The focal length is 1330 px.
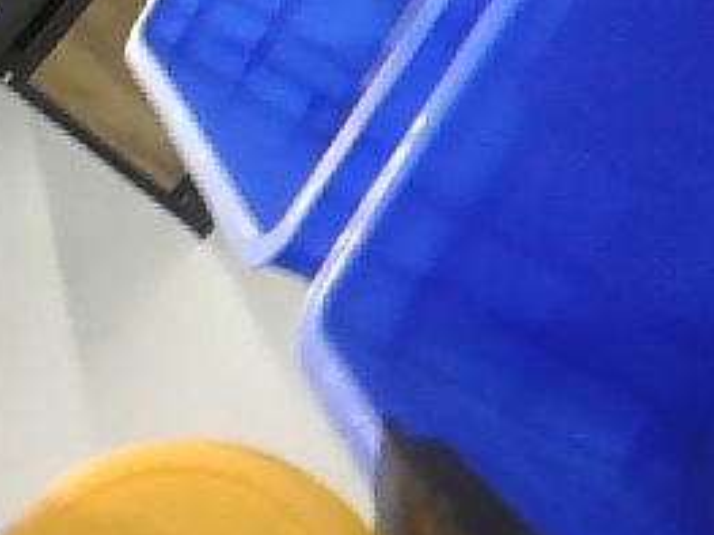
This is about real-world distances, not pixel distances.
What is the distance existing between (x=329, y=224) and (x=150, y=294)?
250.8 cm

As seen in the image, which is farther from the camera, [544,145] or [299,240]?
[299,240]

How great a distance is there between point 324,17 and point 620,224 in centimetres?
43.1

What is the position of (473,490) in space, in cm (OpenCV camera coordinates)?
(0.9, 1.7, 10.6)

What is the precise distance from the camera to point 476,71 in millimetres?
452

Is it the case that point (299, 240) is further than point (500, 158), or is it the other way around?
point (299, 240)

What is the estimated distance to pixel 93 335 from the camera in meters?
3.091

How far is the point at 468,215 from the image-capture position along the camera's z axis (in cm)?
47.0

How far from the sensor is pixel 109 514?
4.39 inches

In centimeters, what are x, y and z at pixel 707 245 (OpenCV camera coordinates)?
(12.2, -0.9, 50.2)

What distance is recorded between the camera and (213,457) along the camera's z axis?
0.116m

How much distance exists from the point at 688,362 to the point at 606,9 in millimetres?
137

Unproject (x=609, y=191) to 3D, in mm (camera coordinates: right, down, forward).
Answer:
(86, -27, 483)

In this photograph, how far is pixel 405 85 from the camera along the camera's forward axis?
499mm

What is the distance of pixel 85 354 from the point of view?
3.057m

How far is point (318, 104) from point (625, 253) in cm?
42.6

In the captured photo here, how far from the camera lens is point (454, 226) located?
1.542 feet

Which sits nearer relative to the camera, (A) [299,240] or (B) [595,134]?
(B) [595,134]

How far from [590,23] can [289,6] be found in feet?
1.442

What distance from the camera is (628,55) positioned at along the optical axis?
467 mm

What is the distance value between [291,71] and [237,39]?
4.3 cm
